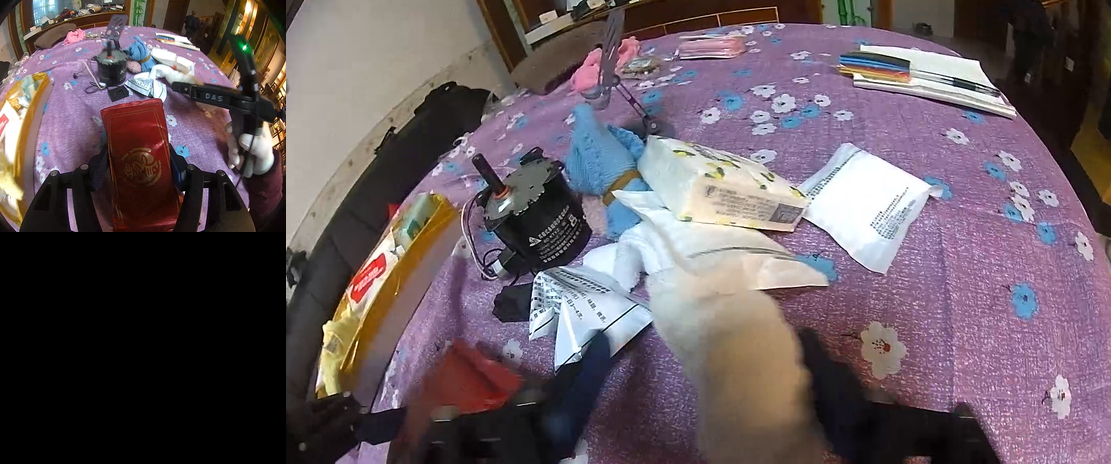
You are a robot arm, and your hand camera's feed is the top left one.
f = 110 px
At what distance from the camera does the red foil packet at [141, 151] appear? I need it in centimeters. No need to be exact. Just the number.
10

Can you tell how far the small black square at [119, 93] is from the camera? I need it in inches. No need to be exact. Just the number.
7

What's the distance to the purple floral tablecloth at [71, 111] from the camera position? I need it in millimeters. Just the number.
161

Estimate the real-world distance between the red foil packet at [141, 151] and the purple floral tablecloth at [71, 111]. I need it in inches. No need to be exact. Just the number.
5

